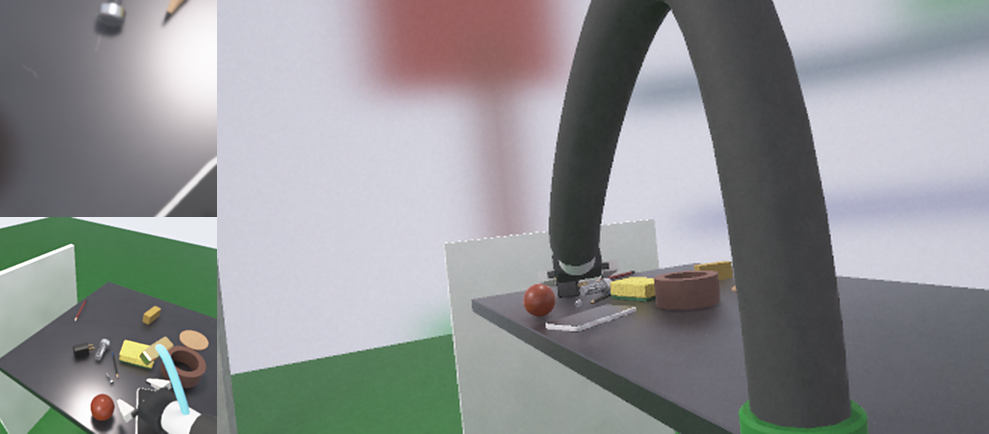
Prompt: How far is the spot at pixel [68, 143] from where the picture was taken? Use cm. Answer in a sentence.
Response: I'd estimate 20.4cm.

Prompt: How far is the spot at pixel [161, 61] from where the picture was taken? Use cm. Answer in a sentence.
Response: I'd estimate 21.3cm.

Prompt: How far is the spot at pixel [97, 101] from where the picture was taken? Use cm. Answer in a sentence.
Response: I'd estimate 20.9cm.

